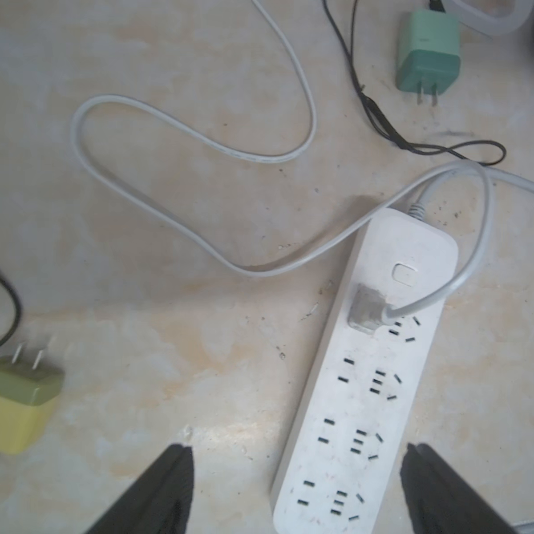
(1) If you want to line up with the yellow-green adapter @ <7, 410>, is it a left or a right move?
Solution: Left.
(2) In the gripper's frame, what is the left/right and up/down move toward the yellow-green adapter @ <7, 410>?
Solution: Left 164 millimetres, down 60 millimetres.
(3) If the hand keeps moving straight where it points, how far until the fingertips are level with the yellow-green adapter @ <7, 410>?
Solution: 61 millimetres.
